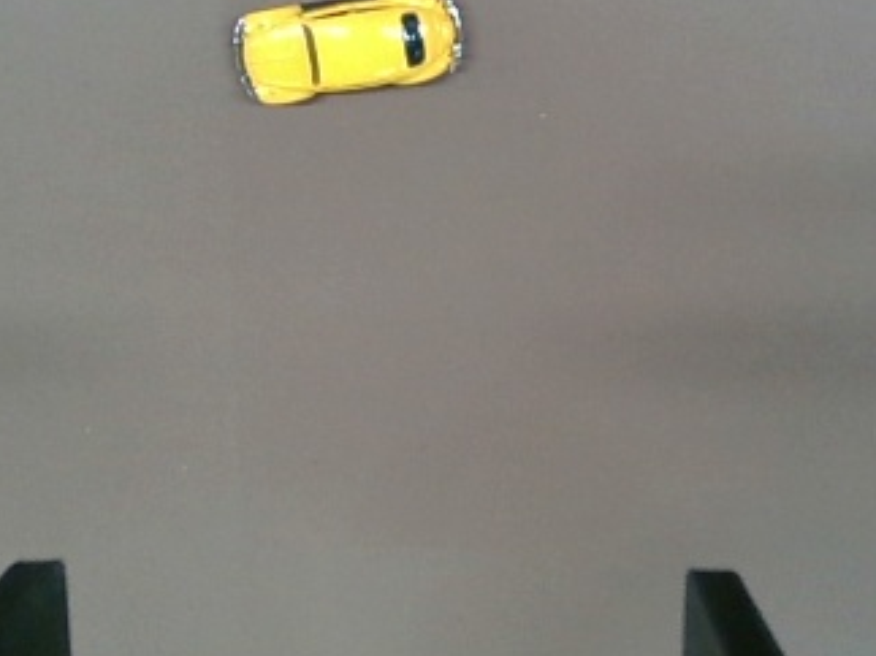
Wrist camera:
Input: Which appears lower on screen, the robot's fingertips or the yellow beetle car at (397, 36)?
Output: the robot's fingertips
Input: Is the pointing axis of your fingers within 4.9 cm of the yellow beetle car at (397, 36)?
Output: no
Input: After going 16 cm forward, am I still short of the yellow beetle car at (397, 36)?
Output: yes
